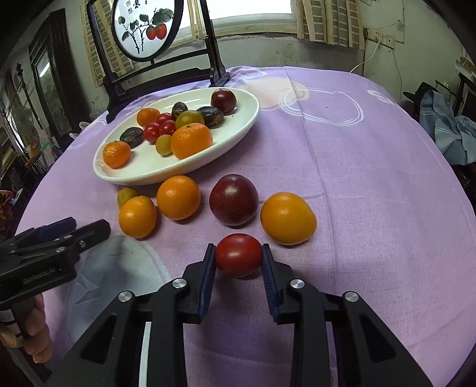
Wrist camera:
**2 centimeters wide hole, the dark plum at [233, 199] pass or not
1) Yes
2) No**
2

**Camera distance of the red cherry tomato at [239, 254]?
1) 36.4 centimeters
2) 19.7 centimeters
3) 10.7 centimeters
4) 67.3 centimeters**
3

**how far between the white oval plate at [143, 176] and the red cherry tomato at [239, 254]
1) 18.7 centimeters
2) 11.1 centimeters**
2

